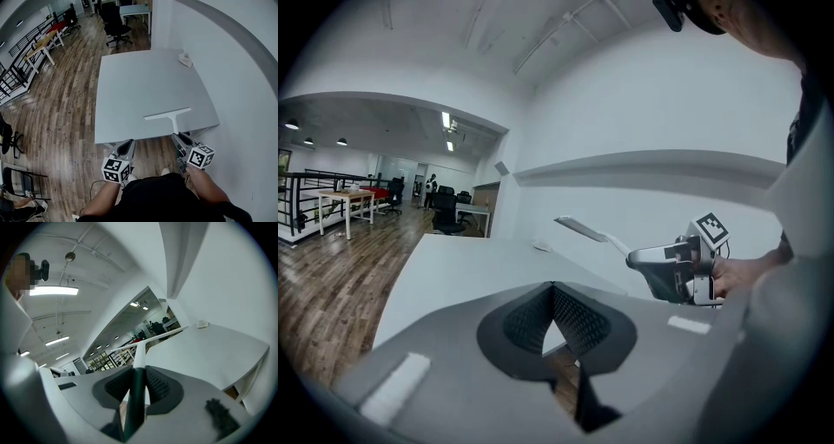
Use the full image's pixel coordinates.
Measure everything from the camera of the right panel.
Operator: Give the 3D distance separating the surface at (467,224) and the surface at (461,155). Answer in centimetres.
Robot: 308.2 centimetres
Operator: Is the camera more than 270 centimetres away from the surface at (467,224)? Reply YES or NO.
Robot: YES
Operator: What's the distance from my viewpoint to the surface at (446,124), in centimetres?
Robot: 240.1 centimetres
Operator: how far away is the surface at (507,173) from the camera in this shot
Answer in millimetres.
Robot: 1789 millimetres
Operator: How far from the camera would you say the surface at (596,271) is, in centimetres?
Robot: 82.0 centimetres
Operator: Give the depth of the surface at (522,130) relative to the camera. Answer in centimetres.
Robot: 170.4 centimetres
